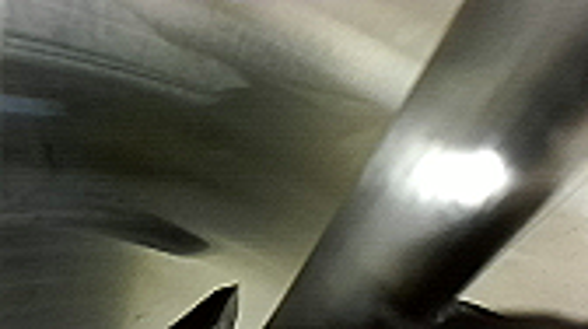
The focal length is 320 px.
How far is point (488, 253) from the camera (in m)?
0.075
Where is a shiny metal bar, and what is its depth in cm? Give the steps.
Position in the image: (463, 176)
Edge pixels: (387, 139), (524, 223)
Apparent size = sqrt((524 - 387)**2 + (223 - 139)**2) = 161 px
Actual size ~ 3.6 cm
Depth = focal length * actual size / apparent size = 320 * 3.6 / 161 = 7.2 cm
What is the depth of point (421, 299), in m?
0.080
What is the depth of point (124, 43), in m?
0.102
